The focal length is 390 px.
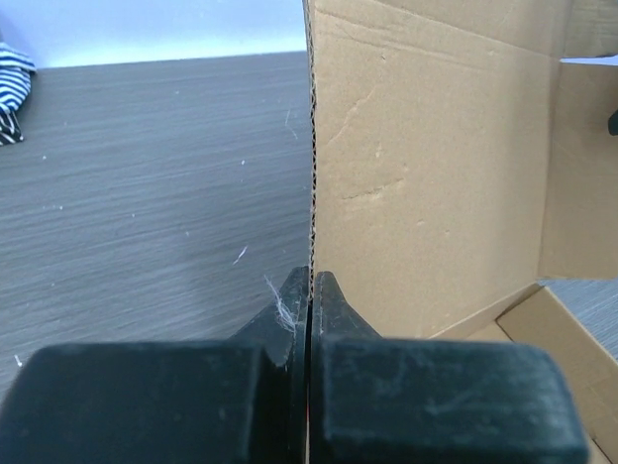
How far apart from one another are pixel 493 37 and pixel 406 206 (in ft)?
0.38

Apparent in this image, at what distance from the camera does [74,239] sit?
0.35m

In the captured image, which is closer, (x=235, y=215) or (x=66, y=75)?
(x=235, y=215)

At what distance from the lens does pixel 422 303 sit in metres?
0.23

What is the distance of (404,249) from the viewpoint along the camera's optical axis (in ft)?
0.69

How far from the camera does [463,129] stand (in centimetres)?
22.1

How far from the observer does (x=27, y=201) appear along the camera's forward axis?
36.3 centimetres

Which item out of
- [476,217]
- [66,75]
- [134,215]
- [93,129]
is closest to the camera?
[476,217]

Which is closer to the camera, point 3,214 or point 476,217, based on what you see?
point 476,217

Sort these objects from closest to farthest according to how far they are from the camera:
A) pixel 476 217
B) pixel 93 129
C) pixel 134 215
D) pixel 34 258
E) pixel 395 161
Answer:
1. pixel 395 161
2. pixel 476 217
3. pixel 34 258
4. pixel 134 215
5. pixel 93 129

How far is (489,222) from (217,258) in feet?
0.77

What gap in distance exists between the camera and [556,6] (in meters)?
0.26

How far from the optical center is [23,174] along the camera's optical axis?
380mm

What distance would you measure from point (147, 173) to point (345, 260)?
30.4 centimetres

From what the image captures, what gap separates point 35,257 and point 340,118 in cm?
30.9

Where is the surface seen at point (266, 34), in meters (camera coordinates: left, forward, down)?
(0.063, 0.582, -0.298)

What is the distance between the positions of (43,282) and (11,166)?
0.472 ft

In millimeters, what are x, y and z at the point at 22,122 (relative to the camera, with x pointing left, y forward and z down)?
(311, 418, -119)

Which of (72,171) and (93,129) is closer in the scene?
(72,171)

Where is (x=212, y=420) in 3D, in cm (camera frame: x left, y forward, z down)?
(0.8, 3.1, 1.5)

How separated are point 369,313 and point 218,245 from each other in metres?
0.21

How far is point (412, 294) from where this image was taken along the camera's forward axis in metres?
0.22

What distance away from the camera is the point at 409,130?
192mm
